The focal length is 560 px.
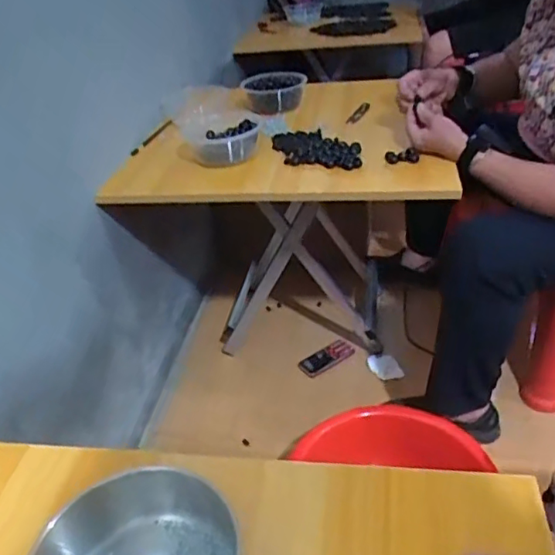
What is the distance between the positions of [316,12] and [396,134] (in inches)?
47.03

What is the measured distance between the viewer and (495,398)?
43.94 inches

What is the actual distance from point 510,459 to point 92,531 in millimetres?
894

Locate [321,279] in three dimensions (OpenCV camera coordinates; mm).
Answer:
(98, 4, 1248)

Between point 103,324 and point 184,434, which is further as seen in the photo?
point 184,434

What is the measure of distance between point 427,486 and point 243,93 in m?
0.97

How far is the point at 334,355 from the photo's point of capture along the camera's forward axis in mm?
1277

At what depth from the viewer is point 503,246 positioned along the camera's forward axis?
0.81 metres

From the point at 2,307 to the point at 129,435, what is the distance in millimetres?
526

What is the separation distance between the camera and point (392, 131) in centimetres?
105.8

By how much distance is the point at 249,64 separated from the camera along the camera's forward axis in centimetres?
191.0

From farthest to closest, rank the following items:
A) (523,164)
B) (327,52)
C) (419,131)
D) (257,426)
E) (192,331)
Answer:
(327,52)
(192,331)
(257,426)
(419,131)
(523,164)

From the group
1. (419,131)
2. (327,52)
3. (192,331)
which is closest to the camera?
(419,131)

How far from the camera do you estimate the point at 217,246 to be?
5.955 ft

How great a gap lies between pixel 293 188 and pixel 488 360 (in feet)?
1.71

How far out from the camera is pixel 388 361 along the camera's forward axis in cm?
122.4

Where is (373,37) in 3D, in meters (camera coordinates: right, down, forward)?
(0.307, -0.766, 1.777)

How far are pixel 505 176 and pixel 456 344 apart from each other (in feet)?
1.27

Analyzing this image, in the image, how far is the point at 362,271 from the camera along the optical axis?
1.44 m

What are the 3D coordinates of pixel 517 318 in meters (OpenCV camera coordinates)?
(0.441, 0.076, 1.023)

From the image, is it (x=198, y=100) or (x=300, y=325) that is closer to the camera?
(x=198, y=100)

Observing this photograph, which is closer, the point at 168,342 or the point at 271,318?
the point at 168,342

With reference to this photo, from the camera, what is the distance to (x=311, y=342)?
1.35m
